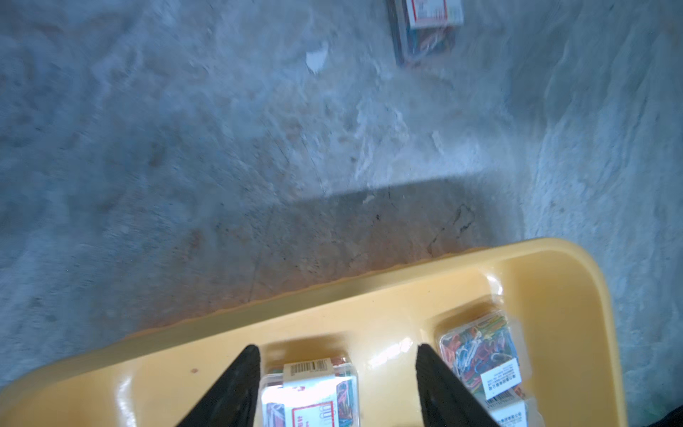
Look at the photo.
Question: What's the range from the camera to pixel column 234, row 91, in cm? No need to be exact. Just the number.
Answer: 18

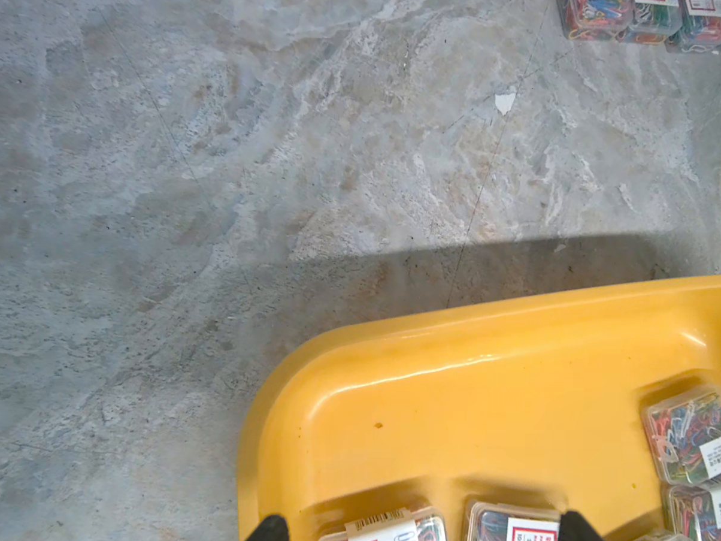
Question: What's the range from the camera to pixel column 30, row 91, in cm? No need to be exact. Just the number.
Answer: 25

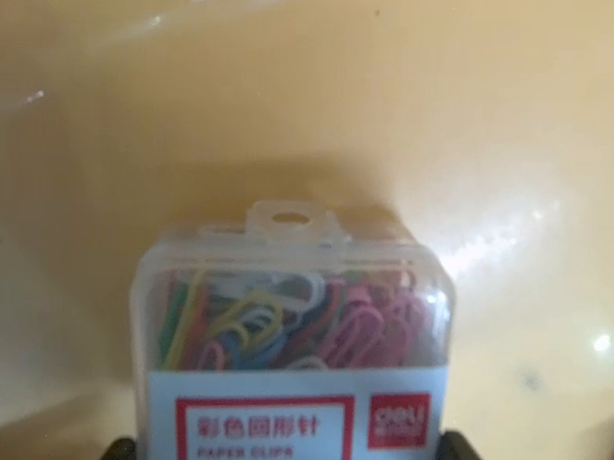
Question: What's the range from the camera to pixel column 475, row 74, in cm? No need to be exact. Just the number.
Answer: 10

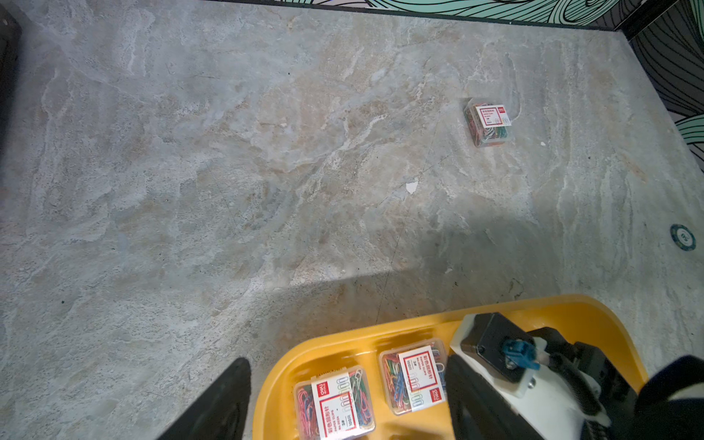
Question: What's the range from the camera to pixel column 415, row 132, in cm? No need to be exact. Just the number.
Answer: 36

